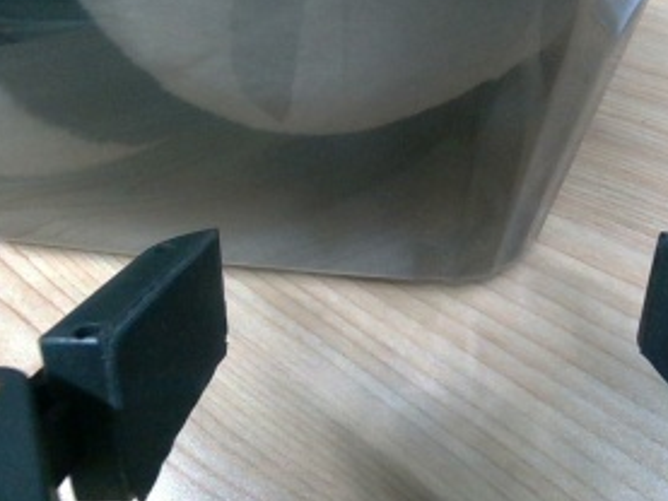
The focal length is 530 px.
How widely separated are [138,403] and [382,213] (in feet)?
0.220

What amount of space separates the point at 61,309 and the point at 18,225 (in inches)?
1.10

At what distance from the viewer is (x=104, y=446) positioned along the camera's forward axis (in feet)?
0.218

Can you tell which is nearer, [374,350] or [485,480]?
[485,480]

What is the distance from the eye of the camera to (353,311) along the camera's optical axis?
0.483 feet

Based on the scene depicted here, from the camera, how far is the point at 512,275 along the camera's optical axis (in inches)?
5.76

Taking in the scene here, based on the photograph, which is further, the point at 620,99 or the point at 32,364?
the point at 620,99

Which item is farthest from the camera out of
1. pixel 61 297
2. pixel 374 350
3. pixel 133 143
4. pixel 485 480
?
pixel 61 297

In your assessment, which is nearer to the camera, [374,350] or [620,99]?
[374,350]

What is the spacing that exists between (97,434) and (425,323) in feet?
0.304

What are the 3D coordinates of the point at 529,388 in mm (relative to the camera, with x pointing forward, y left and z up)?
(128, -49, -35)

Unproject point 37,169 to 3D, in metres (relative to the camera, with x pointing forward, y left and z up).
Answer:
(0.113, 0.061, 0.017)

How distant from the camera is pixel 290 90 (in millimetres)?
78

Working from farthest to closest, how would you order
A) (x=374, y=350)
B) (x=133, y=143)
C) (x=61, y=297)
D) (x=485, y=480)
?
1. (x=61, y=297)
2. (x=374, y=350)
3. (x=485, y=480)
4. (x=133, y=143)

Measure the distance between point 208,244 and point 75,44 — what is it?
0.113ft

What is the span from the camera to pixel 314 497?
0.399 feet

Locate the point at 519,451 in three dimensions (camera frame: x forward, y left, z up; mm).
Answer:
(120, -44, -47)

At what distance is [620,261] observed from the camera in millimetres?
144

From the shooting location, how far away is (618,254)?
145mm

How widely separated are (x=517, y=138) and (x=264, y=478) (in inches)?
3.77

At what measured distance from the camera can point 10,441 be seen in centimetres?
5.5

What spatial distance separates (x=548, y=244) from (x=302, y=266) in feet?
0.238

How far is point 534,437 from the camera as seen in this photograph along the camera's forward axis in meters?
0.121
